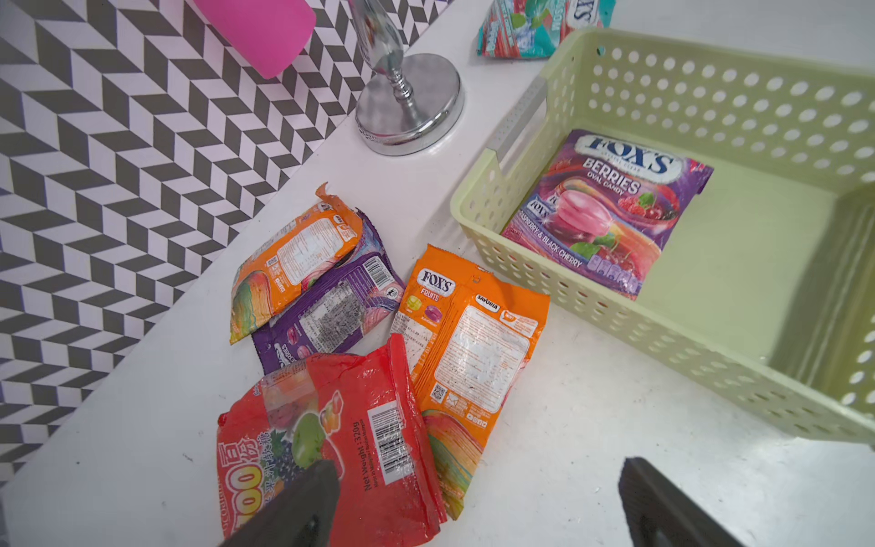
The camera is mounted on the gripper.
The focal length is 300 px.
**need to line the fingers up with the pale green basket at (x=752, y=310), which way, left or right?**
right

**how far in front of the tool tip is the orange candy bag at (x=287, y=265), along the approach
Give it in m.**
0.220

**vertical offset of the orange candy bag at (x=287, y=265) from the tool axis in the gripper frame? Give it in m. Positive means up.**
-0.027

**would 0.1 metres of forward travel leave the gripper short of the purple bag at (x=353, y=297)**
Yep

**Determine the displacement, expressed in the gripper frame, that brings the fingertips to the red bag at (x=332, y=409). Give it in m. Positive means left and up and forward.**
(0.098, -0.092, 0.108)

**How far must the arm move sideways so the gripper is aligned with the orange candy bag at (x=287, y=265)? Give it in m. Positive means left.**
0.173

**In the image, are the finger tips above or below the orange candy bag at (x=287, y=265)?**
Below

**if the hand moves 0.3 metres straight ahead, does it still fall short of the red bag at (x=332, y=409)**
Nope

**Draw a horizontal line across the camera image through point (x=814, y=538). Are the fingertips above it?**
Yep

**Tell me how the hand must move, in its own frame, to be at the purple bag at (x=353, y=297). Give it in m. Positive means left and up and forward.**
(0.106, -0.053, 0.204)

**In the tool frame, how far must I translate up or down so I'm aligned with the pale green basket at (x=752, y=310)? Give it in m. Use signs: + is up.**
-0.026

